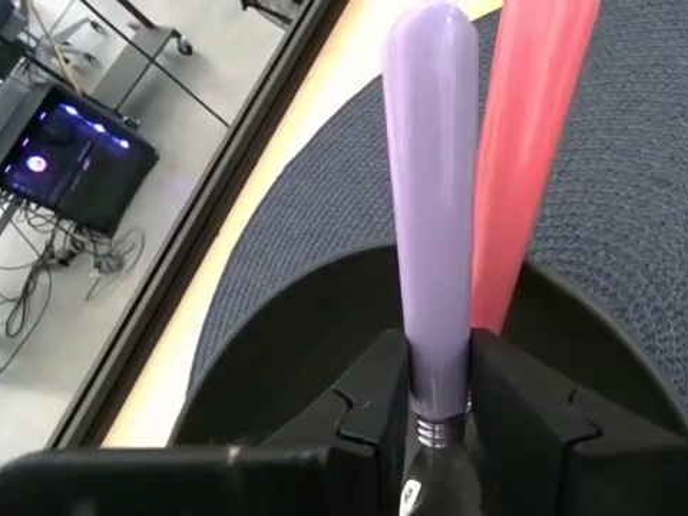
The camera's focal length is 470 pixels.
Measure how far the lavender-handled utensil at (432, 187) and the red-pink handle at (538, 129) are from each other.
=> 0.027 meters
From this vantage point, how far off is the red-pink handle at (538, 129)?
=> 0.089 meters
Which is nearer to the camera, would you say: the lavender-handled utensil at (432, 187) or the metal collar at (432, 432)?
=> the lavender-handled utensil
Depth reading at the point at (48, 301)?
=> 2.466 meters
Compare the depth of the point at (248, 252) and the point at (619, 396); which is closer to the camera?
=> the point at (619, 396)
